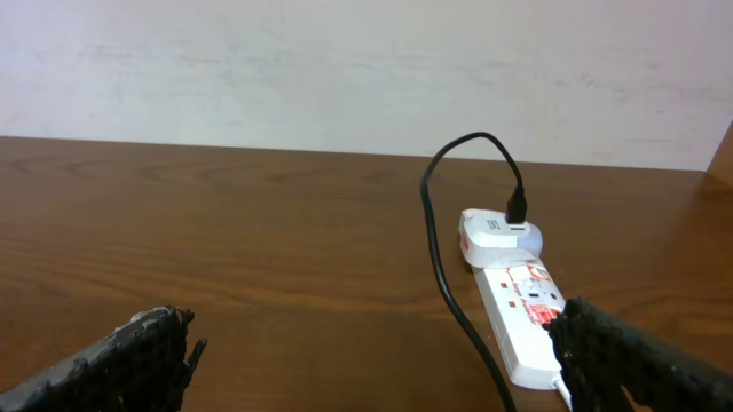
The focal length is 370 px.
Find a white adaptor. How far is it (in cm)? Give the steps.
Position in the image: (499, 245)
Endpoints: (490, 210), (553, 389)
Apparent size = √((553 − 490)² + (389 − 210)²) = 190 px
True size ≈ 15.6 cm
Depth = focal length × true size ÷ apparent size = 370 × 15.6 ÷ 190 = 30.4 cm
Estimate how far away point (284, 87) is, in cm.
57.5
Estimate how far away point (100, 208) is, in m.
0.45
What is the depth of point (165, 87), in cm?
57.7
